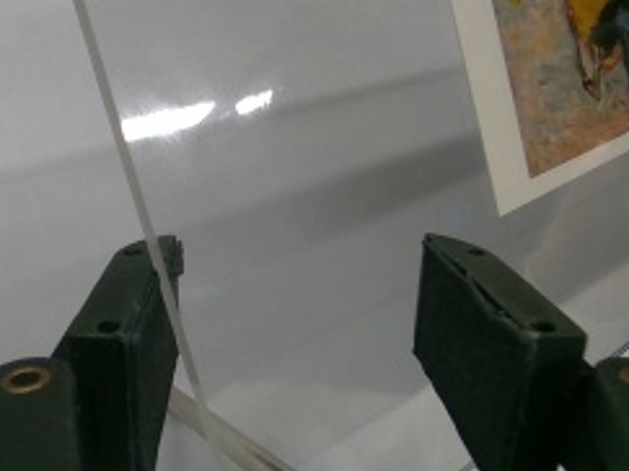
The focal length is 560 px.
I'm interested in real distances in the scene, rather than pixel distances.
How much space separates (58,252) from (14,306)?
2.3cm

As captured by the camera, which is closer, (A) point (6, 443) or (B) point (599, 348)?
(A) point (6, 443)

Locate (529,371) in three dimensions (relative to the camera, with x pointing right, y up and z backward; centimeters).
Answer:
(2.9, -1.9, -8.1)

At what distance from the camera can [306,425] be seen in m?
0.16

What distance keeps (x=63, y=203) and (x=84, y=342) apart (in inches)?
5.03

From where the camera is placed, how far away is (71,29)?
0.25 m

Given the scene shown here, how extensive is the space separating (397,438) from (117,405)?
11.0 cm

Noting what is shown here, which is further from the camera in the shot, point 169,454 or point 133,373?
point 169,454

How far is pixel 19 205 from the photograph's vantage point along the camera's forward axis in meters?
0.18

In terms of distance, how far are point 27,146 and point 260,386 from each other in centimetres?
12.3

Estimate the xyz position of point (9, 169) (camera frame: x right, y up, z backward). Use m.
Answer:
(-0.108, 0.023, -0.186)

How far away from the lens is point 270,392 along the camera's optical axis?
0.16 meters

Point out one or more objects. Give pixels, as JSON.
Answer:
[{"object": "metal pin", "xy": [260, 469]}]

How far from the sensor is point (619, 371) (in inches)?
3.13

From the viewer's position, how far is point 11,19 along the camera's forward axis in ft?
0.80

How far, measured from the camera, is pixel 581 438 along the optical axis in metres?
0.08

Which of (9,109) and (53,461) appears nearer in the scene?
(53,461)

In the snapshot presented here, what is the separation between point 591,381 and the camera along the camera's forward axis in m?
0.08
